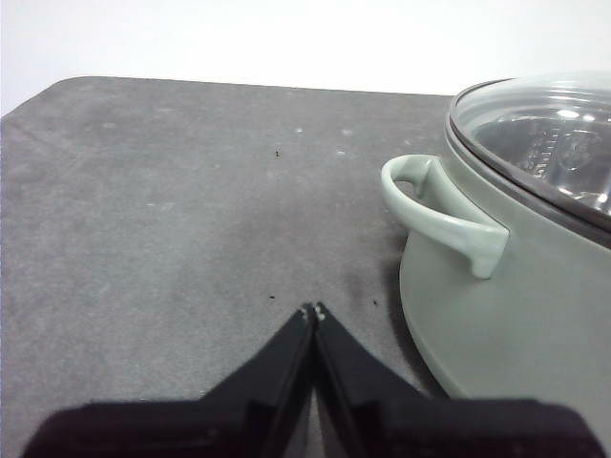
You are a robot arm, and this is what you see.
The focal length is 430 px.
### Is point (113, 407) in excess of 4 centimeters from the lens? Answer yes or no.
Yes

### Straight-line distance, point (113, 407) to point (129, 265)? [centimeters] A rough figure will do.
About 29 centimeters

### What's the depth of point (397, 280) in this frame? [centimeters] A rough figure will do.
About 33 centimeters

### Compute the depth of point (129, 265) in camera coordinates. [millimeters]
About 321 millimeters

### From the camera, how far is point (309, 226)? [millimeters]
About 382 millimeters

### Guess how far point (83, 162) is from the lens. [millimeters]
About 456 millimeters

